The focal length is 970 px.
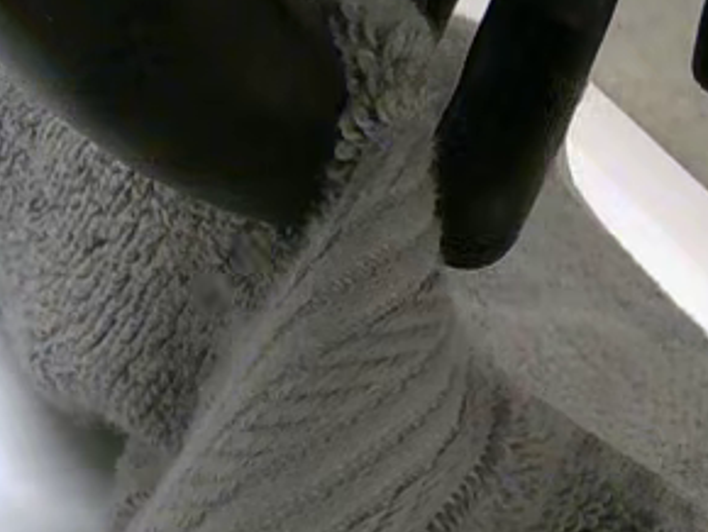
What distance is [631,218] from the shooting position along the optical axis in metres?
0.555

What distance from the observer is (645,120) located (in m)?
0.725

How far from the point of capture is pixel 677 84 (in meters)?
0.709

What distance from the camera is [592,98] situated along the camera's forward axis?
72.4 cm

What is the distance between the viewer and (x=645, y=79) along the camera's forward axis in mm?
728
